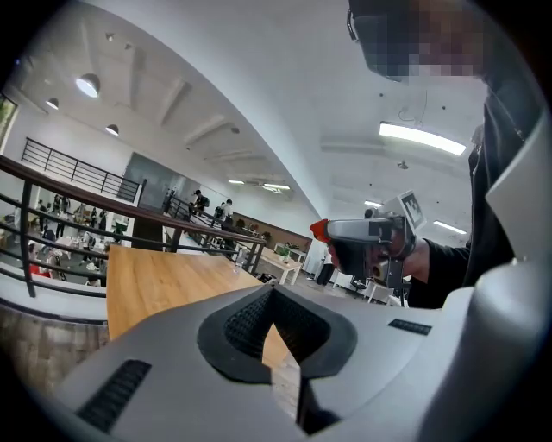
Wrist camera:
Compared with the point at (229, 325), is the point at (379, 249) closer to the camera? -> Nope
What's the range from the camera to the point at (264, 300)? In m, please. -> I'd say 0.089 m.
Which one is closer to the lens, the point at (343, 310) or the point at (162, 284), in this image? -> Should be the point at (343, 310).
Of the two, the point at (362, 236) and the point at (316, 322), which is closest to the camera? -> It's the point at (316, 322).
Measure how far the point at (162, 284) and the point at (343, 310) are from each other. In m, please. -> I get 0.677 m.
